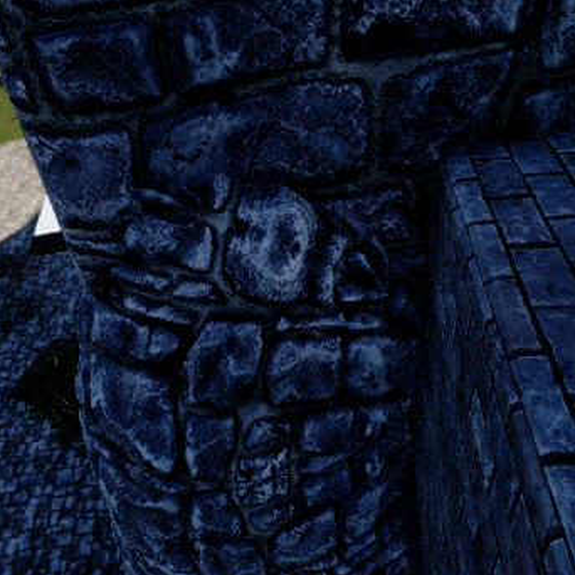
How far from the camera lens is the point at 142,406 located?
3042mm

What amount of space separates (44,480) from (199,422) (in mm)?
12561

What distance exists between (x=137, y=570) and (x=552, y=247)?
3883 mm

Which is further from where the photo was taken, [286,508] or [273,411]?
[286,508]

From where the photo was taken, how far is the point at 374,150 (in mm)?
2843

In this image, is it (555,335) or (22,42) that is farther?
(22,42)

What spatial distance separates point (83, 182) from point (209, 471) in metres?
1.77

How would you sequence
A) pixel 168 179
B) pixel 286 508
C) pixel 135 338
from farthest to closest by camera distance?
pixel 286 508, pixel 135 338, pixel 168 179

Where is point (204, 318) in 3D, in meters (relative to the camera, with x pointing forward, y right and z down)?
(2.85, -0.46, 0.17)

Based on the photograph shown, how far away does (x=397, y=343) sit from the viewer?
141 inches

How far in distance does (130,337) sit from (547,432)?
220cm

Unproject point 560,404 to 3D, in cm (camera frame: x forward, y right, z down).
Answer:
(161, 75, 33)

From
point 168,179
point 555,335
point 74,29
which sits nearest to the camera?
point 555,335

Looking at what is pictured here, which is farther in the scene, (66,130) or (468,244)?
(66,130)

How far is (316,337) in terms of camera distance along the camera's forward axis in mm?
3116

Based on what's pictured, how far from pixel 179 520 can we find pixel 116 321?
4.38 feet

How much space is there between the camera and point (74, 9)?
85.0 inches

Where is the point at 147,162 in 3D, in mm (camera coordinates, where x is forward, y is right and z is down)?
(2615, -708, -620)

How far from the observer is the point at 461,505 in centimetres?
239

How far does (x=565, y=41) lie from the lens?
271cm

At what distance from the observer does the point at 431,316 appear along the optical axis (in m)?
3.19

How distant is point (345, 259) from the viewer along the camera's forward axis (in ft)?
10.1

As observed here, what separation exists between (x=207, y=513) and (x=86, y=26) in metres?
2.72
